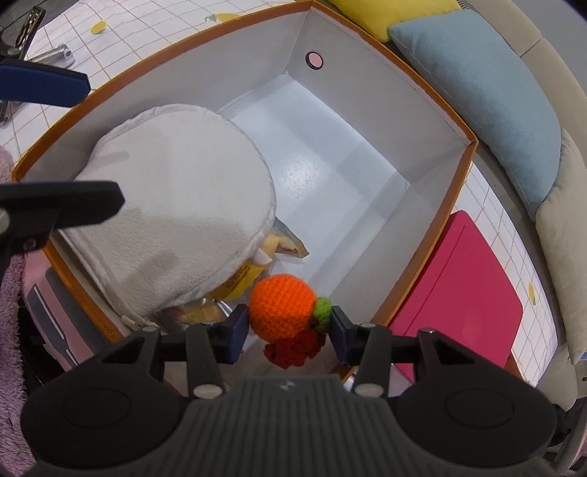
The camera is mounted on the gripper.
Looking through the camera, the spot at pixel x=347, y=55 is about 8.7 inches away.
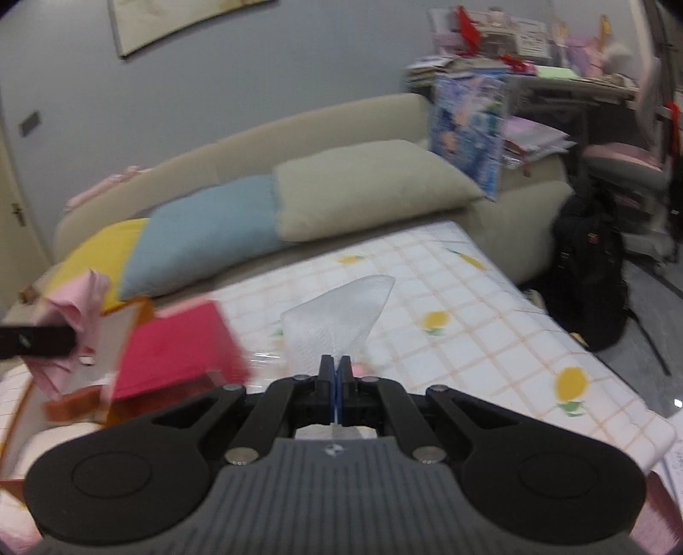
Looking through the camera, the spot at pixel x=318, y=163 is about 30.4 inches away.
